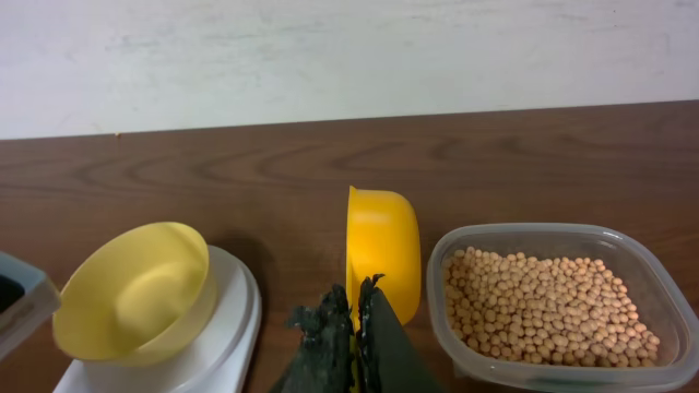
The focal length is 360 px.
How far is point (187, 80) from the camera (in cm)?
52.1
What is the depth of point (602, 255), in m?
0.276
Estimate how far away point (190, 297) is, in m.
0.307
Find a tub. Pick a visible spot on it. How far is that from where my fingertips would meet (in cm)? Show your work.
Where the fingertips would meet: pixel (345, 324), depth ≈ 9.5 cm
Tub: pixel (663, 286), depth ≈ 23.7 cm
Forward = object depth - fingertip depth = 23.7 - 9.5 = 14.2 cm
Right of the fingertips ≈ 21.5 cm
Down from the fingertips ≈ 2.7 cm
Distance = sqrt(forward^2 + right^2 + down^2) = sqrt(14.2^2 + 21.5^2 + 2.7^2) = 25.9 cm
